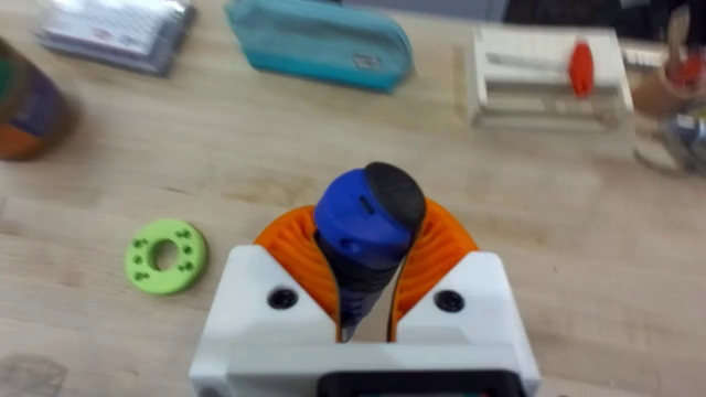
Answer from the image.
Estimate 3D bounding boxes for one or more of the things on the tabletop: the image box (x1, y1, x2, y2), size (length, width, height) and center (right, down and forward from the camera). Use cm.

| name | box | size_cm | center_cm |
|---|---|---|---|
| green ring | [125, 219, 207, 294] | [9.2, 8.4, 2.1] | [-21.8, 7.1, 48.3] |

